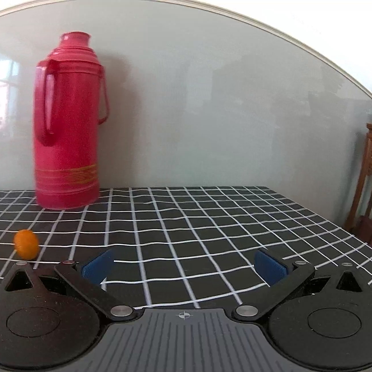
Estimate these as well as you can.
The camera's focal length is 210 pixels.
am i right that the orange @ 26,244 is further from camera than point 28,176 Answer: No
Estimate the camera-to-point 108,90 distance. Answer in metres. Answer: 0.462 meters
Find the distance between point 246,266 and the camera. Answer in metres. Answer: 0.262 meters
